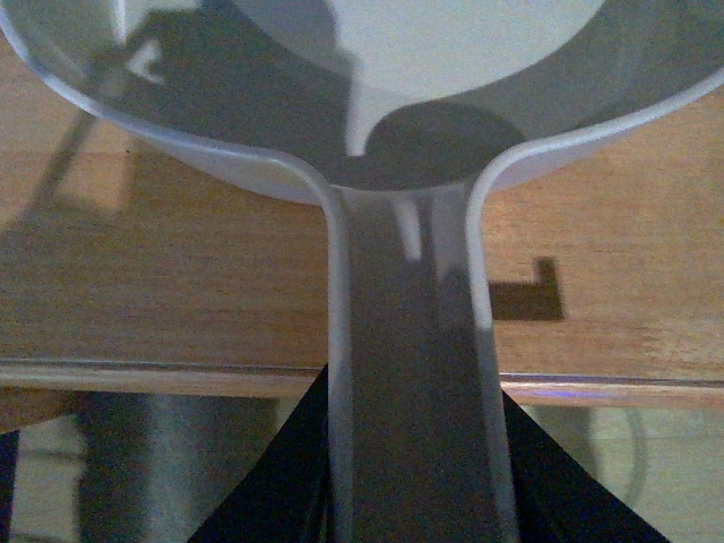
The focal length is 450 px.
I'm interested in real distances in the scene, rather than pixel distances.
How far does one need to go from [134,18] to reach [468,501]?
0.185m

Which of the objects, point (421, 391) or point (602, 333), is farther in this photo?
point (602, 333)

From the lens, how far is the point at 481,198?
8.6 cm

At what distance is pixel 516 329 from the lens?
0.148m

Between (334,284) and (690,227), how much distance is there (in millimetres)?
137

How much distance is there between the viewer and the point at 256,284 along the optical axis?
15.2cm

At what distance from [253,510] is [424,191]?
0.071 metres

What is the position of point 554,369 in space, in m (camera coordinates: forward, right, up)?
(0.145, 0.063, -0.029)

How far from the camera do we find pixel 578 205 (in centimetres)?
15.4

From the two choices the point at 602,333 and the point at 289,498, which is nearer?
the point at 289,498

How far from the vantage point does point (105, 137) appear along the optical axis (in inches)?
6.43

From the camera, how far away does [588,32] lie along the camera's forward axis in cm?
16.1

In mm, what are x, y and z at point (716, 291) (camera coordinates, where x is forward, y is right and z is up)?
(148, 118, -4)

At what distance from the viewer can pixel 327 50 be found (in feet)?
0.542

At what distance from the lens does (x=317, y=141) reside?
0.510 ft

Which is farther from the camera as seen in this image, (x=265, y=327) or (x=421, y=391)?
(x=265, y=327)

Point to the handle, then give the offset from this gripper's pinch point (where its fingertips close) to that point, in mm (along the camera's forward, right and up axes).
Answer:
(413, 341), offset (-13, 1, 9)
